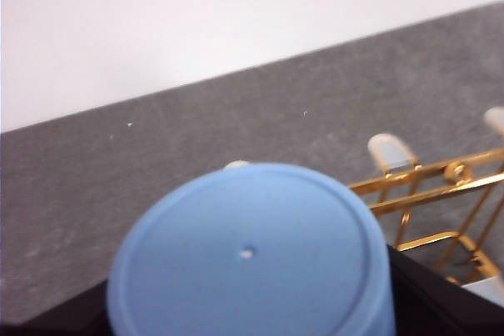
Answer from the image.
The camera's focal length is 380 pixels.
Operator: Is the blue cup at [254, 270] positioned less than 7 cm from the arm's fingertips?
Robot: Yes.
